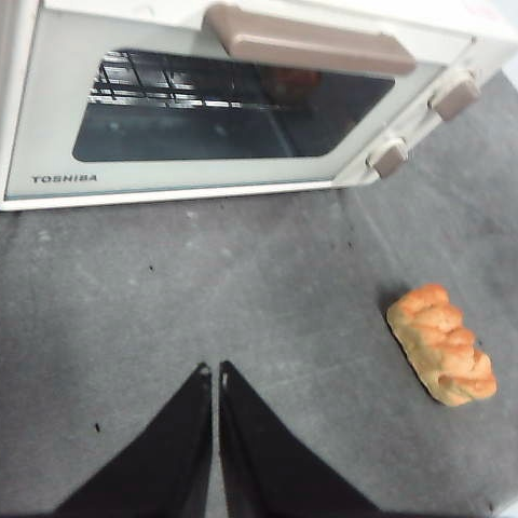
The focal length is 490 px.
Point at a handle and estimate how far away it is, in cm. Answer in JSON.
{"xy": [308, 41], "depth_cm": 24.1}
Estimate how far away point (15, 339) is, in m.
0.302
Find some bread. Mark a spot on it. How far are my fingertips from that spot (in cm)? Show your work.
Where the fingertips would meet: at (216, 358), depth ≈ 13.3 cm
Bread: at (444, 344), depth ≈ 41.1 cm
Ahead = object depth - fingertip depth = 41.1 - 13.3 = 27.8 cm
Right of the fingertips ≈ 19.0 cm
Down from the fingertips ≈ 4.4 cm
Distance = √(ahead² + right² + down²) = √(27.8² + 19.0² + 4.4²) = 34.0 cm
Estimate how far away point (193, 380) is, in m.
0.103
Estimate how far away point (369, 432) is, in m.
0.384
